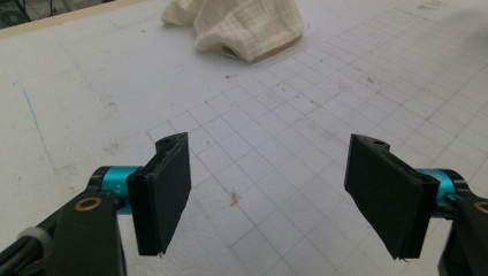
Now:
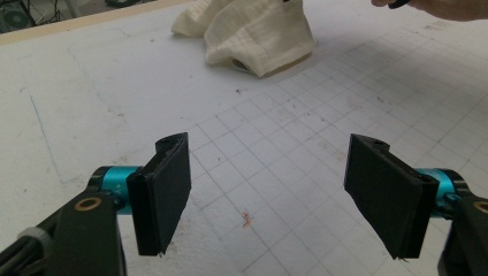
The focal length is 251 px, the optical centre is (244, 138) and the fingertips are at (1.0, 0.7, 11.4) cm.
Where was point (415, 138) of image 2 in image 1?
[404, 116]
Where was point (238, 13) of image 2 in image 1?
out of view
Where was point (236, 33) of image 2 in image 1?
[224, 19]
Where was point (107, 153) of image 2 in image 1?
[99, 141]
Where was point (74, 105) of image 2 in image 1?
[66, 96]
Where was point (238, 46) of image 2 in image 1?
[227, 31]
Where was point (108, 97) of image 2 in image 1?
[99, 87]
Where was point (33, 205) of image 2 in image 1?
[28, 191]
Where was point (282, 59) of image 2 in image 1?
[271, 43]
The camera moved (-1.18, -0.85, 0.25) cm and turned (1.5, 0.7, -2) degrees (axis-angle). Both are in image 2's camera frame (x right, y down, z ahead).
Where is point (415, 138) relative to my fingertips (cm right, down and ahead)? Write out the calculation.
Match in image 1: (404, 116)
Lens distortion: small
Without the rotation = (404, 116) rotated by (-1.5, -0.7, 2) degrees = (400, 128)
Disparity in x = 400 - 415 = -15 px
Pixels from centre = 400 - 244 = 156 px
Depth = (focal length * move right - pixels from centre * move ahead) / disparity = (251 * (-1.18) - 156 * 0.25) / (-15) = (-296.18 - 39) / (-15) = -335.18 / (-15) = 22.3 cm
Right of the camera ~ 15.4 cm
Down from the camera ~ 0.0 cm
Offset = (right, down, depth) - fingertips = (15.4, 0.0, 22.3) - (1.0, 0.7, 11.4) = (14.4, -0.7, 10.9) cm
Between the fingers? no
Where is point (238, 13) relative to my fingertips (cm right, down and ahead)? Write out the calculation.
Match in image 1: out of view, so can't triangulate
Depth by eye ~ 27.5 cm
Right of the camera = (x - centre x) * depth / focal length = (238 - 244) * 27.5 / 251 = -0.7 cm
Down from the camera = (y - centre y) * depth / focal length = (13 - 138) * 27.5 / 251 = -13.7 cm
Offset = (right, down, depth) - fingertips = (-0.7, -13.7, 27.5) - (1.0, 0.7, 11.4) = (-1.7, -14.4, 16.1) cm
Between the fingers? no
